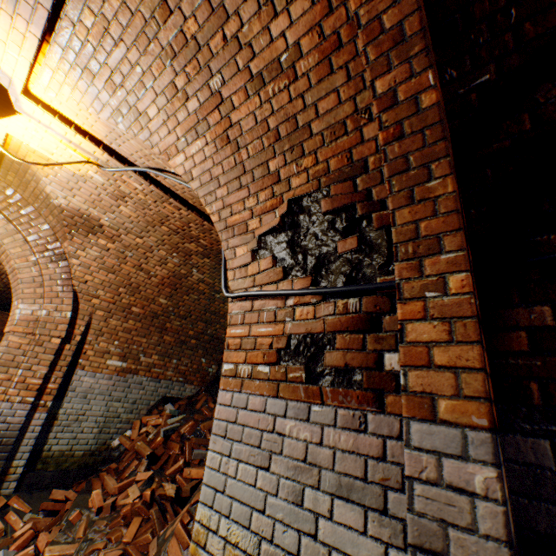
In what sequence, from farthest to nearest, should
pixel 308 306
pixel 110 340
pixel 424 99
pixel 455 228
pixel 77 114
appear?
pixel 110 340
pixel 77 114
pixel 308 306
pixel 424 99
pixel 455 228

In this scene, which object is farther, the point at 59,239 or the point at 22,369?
the point at 59,239

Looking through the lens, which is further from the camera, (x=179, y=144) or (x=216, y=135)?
(x=179, y=144)

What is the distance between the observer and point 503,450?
984 mm

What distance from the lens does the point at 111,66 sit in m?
2.45

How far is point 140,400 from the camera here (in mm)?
5836

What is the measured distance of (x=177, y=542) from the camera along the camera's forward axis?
276 centimetres

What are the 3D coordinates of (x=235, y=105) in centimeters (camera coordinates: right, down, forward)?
(-32, -131, 212)

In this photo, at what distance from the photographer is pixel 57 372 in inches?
186

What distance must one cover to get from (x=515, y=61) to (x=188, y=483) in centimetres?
563

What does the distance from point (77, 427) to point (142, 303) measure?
2.43 meters

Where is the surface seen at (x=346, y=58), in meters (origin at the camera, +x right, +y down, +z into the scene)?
(0.40, -1.28, 1.62)

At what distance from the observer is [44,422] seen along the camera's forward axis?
4.63 meters

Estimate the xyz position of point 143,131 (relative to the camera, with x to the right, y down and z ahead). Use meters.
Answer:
(-1.32, -1.44, 2.73)

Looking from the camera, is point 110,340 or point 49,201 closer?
point 49,201

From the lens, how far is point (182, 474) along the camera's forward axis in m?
4.30

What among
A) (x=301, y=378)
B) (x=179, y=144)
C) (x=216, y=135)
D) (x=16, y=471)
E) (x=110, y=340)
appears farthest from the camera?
(x=110, y=340)

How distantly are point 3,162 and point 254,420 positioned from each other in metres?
5.18

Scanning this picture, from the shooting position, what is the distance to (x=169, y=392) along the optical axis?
6.34m

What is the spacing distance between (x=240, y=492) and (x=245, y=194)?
2.01 meters

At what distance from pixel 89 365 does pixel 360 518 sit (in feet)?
18.5

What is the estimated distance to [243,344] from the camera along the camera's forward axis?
1988mm

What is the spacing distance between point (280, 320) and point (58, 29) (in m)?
3.08
